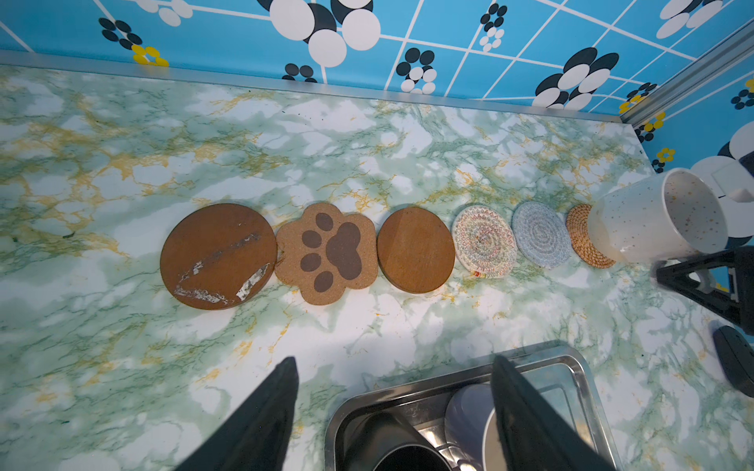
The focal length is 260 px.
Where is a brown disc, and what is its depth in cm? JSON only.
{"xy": [218, 257], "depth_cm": 28.9}
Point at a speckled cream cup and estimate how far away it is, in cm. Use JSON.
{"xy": [658, 219], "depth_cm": 27.0}
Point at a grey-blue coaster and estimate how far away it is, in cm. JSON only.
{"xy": [543, 239], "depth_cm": 42.0}
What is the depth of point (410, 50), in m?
0.422
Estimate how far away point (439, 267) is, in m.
0.353
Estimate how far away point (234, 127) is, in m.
0.354
